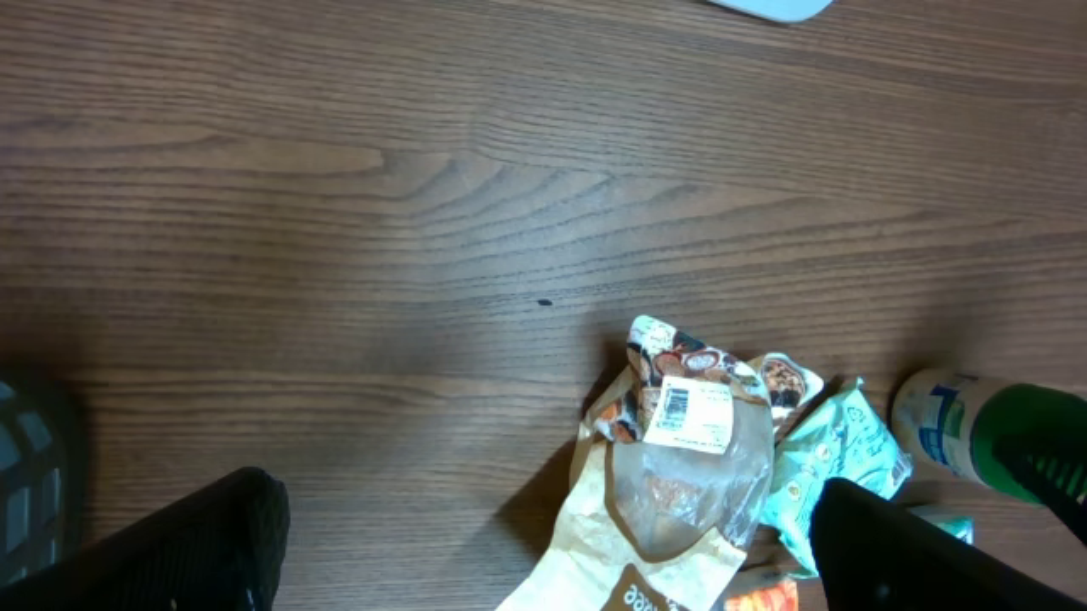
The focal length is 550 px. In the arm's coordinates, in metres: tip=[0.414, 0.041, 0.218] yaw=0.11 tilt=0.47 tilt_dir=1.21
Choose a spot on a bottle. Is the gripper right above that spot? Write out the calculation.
Bottle: pixel (997, 430)
Where the gripper would land: (455, 350)
Error right in the picture ≈ 0.297 m
Error up in the picture ≈ -0.042 m
Picture right, in the arm's axes = (cos(yaw), sin(yaw)) = (cos(0.11), sin(0.11)) = (0.994, 0.110)
Picture up, in the arm's axes = (-sin(yaw), cos(yaw)) = (-0.110, 0.994)
Move = error right × picture right + error up × picture up = 0.297 × (0.994, 0.110) + (-0.042) × (-0.110, 0.994) = (0.300, -0.009) m
Goal = tip + move = (0.414, 0.041) + (0.300, -0.009) = (0.714, 0.032) m
Length of the move = √(0.300² + (-0.009)²) = 0.300 m
Lined up (within 0.02 m)? 0.300 ≥ 0.02, so no
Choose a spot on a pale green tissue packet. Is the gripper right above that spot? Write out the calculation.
Pale green tissue packet: pixel (839, 447)
Where the gripper would land: (455, 350)
Error right in the picture ≈ 0.240 m
Error up in the picture ≈ -0.064 m
Picture right, in the arm's axes = (cos(yaw), sin(yaw)) = (cos(0.11), sin(0.11)) = (0.994, 0.110)
Picture up, in the arm's axes = (-sin(yaw), cos(yaw)) = (-0.110, 0.994)
Move = error right × picture right + error up × picture up = 0.240 × (0.994, 0.110) + (-0.064) × (-0.110, 0.994) = (0.246, -0.037) m
Goal = tip + move = (0.414, 0.041) + (0.246, -0.037) = (0.660, 0.004) m
Length of the move = √(0.246² + (-0.037)²) = 0.249 m
Lined up (within 0.02 m)? 0.249 ≥ 0.02, so no
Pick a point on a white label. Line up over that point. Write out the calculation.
White label: pixel (692, 416)
Where the gripper would land: (455, 350)
Error right in the picture ≈ 0.120 m
Error up in the picture ≈ -0.030 m
Picture right, in the arm's axes = (cos(yaw), sin(yaw)) = (cos(0.11), sin(0.11)) = (0.994, 0.110)
Picture up, in the arm's axes = (-sin(yaw), cos(yaw)) = (-0.110, 0.994)
Move = error right × picture right + error up × picture up = 0.120 × (0.994, 0.110) + (-0.030) × (-0.110, 0.994) = (0.123, -0.017) m
Goal = tip + move = (0.414, 0.041) + (0.123, -0.017) = (0.537, 0.024) m
Length of the move = √(0.123² + (-0.017)²) = 0.124 m
Lined up before the move (within 0.02 m)? 0.124 ≥ 0.02, so no
